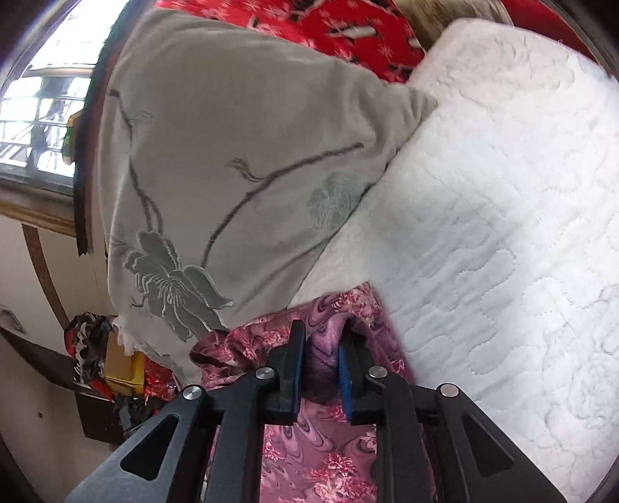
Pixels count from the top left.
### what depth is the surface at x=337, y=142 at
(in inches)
5.9in

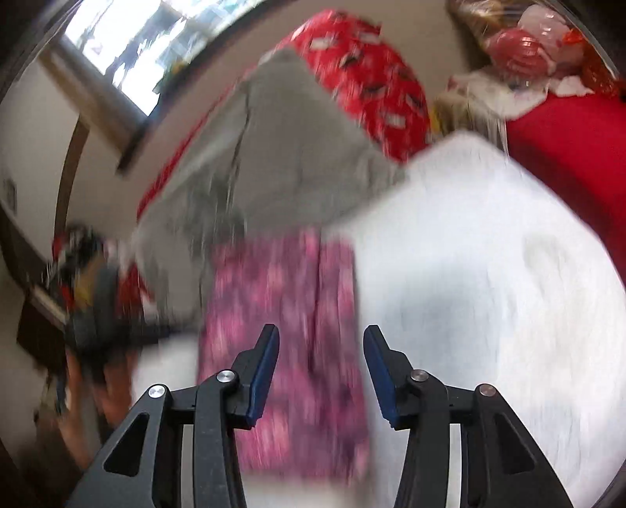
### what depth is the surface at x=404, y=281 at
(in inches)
8.2in

